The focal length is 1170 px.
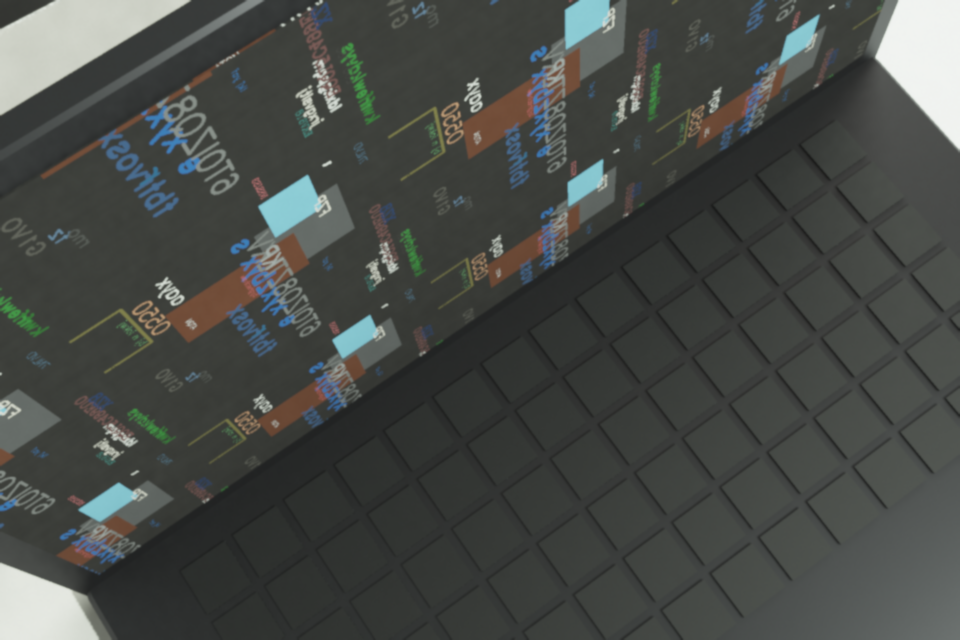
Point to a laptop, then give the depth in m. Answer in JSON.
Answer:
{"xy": [485, 325], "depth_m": 0.384}

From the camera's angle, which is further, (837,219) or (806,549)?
(837,219)

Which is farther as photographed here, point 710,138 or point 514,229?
point 710,138

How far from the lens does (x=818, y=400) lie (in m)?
0.37

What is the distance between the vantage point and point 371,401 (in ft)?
1.24

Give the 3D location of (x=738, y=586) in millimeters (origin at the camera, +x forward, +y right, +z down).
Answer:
(358, 79, 81)

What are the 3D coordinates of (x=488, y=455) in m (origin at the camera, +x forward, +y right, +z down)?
(0.371, 0.003, 0.043)

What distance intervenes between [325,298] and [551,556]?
0.383ft

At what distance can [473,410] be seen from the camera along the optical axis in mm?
375

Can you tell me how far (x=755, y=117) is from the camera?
385mm

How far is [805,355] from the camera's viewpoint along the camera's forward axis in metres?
0.38

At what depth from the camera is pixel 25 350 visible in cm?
23.8

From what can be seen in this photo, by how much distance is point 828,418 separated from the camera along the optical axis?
1.221 ft

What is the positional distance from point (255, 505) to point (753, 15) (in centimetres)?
20.9

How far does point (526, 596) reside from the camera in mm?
358

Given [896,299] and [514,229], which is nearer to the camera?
[514,229]

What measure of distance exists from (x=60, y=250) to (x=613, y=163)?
0.17 m

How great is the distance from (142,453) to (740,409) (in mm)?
184
